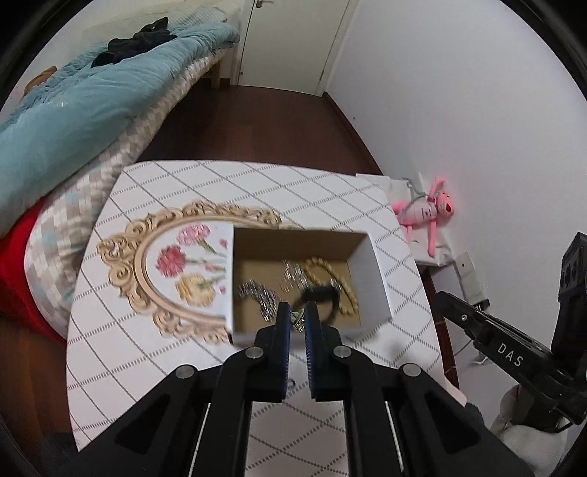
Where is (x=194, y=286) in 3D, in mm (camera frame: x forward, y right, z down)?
(267, -130, 48)

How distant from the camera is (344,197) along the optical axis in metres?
0.428

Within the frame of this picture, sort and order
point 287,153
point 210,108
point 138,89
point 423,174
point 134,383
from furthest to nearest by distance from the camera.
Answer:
point 210,108, point 287,153, point 423,174, point 138,89, point 134,383

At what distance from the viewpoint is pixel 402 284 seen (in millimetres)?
349

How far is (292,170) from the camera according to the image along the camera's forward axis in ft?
1.421

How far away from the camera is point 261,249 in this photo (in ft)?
0.949

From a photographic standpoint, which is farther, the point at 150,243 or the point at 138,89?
the point at 138,89

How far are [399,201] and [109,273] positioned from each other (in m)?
0.987

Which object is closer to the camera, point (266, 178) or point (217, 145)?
point (266, 178)

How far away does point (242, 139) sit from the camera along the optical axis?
3.954 ft

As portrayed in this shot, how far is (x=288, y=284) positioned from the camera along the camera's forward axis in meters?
0.300

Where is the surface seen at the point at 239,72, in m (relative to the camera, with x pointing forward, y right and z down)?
(1.602, -0.530, -1.677)

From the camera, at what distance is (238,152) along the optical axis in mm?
1128

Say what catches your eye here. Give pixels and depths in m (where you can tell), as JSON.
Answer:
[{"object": "black band", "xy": [322, 293]}, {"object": "ornate gold tray", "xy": [121, 268], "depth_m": 0.246}, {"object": "blue duvet", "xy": [73, 109]}, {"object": "open white cardboard box", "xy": [374, 279], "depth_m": 0.272}, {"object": "gold bead bracelet", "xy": [329, 275]}]

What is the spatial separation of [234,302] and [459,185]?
90.6cm

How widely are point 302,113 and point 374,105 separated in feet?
2.052

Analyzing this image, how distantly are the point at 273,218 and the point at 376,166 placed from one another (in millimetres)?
1146

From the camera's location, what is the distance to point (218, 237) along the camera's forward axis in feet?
1.031
